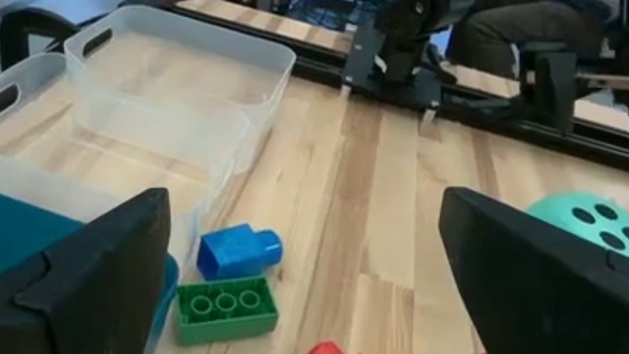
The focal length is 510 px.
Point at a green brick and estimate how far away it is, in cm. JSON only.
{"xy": [227, 312], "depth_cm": 32.4}
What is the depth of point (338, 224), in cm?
44.2
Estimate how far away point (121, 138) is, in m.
0.483
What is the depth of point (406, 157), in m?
0.549
